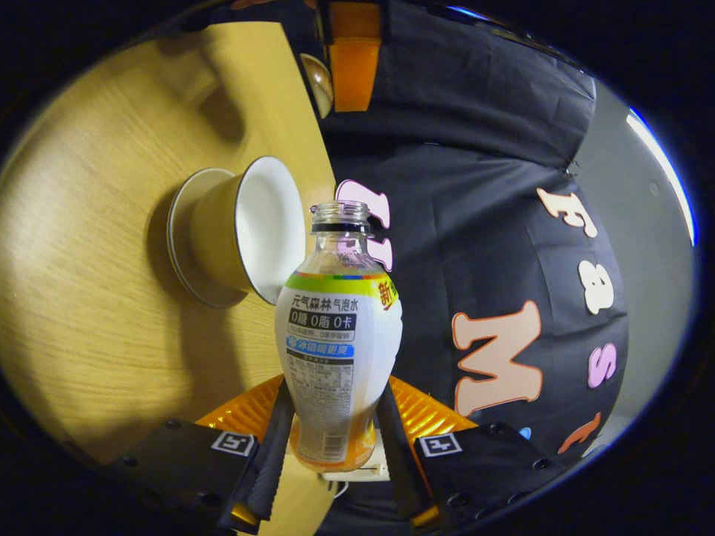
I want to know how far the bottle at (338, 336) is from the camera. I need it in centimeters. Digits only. 8.8
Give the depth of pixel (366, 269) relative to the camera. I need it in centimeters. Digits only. 10.5
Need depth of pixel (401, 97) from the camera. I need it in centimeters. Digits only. 68.4
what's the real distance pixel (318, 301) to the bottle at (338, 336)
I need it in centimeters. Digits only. 1.7
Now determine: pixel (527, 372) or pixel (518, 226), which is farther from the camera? pixel (518, 226)
